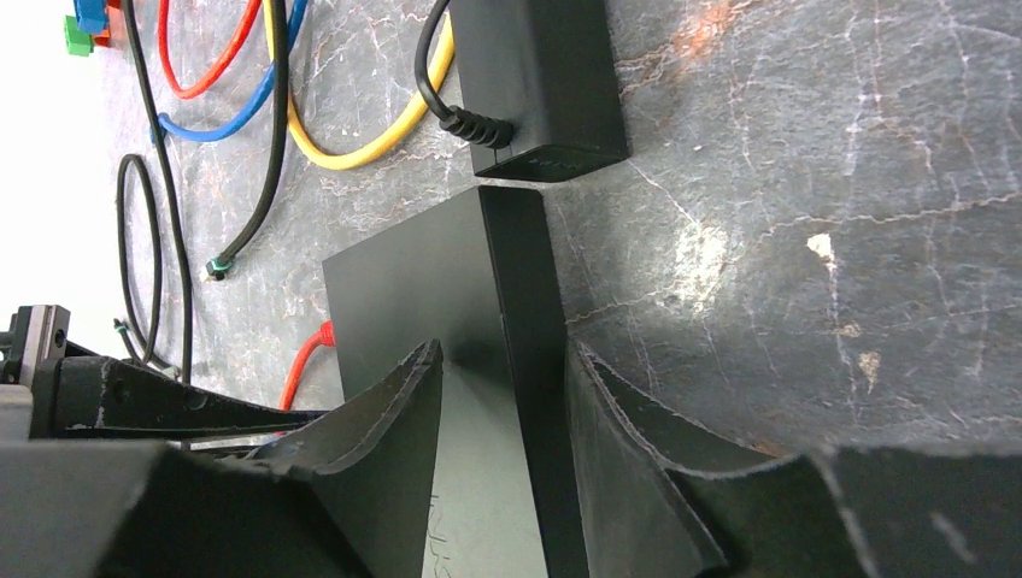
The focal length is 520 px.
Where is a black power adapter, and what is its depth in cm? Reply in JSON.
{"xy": [534, 42], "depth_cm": 11.4}
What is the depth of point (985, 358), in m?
0.089
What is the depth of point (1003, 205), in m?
0.086
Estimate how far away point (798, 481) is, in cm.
3.5
